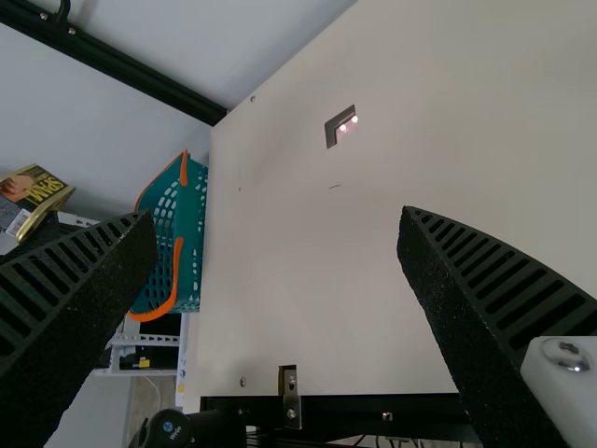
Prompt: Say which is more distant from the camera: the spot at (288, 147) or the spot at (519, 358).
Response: the spot at (288, 147)

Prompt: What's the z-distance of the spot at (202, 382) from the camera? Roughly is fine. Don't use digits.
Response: six hundred seventy-five millimetres

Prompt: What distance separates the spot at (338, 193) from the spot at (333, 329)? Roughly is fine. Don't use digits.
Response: one hundred ninety-three millimetres

